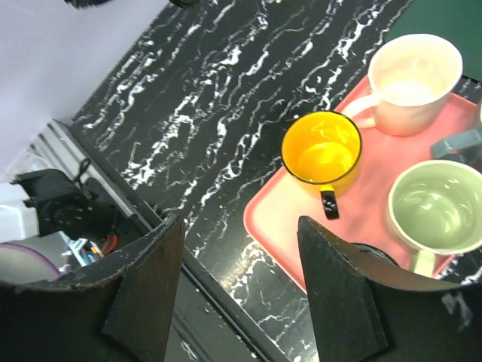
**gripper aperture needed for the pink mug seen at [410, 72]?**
~9.0 centimetres

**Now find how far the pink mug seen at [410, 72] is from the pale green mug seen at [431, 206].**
~15.9 centimetres

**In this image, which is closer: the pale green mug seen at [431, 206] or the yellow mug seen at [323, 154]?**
the pale green mug

